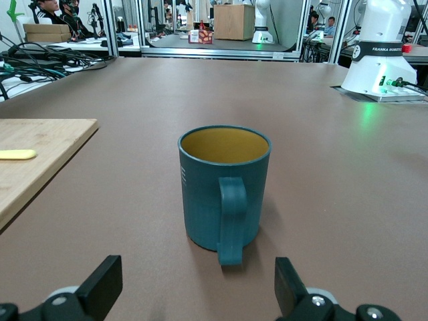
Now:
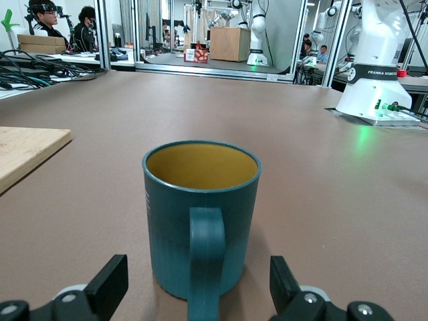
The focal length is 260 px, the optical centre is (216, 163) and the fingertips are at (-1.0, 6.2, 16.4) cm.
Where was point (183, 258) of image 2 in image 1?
[213, 218]
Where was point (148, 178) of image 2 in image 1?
[183, 156]
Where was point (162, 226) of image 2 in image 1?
[197, 193]
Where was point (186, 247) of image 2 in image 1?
[216, 208]
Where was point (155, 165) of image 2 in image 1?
[187, 146]
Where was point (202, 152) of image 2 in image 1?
[222, 134]
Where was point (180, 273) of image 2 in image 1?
[210, 230]
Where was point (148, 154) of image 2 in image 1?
[181, 137]
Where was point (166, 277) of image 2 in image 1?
[199, 234]
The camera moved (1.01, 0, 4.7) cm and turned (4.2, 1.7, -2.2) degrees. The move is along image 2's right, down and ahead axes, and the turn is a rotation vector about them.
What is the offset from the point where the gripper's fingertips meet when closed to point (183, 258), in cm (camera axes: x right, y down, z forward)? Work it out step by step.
Same point in image 1: (213, 218)
Lens distortion: small
Corrected for the turn = (213, 218) rotated by (-4.2, -1.7, 2.2) degrees = (203, 238)
Disparity in x = 203 − 183 = 20 px
Pixels from centre = 203 − 216 = -13 px
Depth = (focal length × move right − pixels from centre × move ahead) / disparity = (260 × 1.01 − (-13) × 4.7) / 20 = (262.6 − (-61.1)) / 20 = 323.7 / 20 = 16.2 cm
Right of the camera = (x − centre x) × depth / focal length = (183 − 216) × 16.2 / 260 = -2.1 cm
Down from the camera = (y − centre y) × depth / focal length = (258 − 163) × 16.2 / 260 = 5.9 cm
Offset = (right, down, depth) − fingertips = (-2.1, 5.9, 16.2) − (-1.0, 6.2, 16.4) = (-1.1, -0.3, -0.2) cm
Is that point where the fingertips would close? yes
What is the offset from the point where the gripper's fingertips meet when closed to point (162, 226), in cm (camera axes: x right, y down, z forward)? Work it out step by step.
Same point in image 1: (197, 193)
Lens distortion: small
Corrected for the turn = (197, 193) rotated by (-4.2, -1.7, 2.2) degrees = (187, 212)
Disparity in x = 187 − 162 = 25 px
Pixels from centre = 187 − 216 = -29 px
Depth = (focal length × move right − pixels from centre × move ahead) / disparity = (260 × 1.01 − (-29) × 4.7) / 25 = (262.6 − (-136.3)) / 25 = 398.9 / 25 = 16.0 cm
Right of the camera = (x − centre x) × depth / focal length = (162 − 216) × 16.0 / 260 = -3.3 cm
Down from the camera = (y − centre y) × depth / focal length = (226 − 163) × 16.0 / 260 = 3.9 cm
Offset = (right, down, depth) − fingertips = (-3.3, 3.9, 16.0) − (-1.0, 6.2, 16.4) = (-2.3, -2.3, -0.4) cm
Is that point where the fingertips would close? no
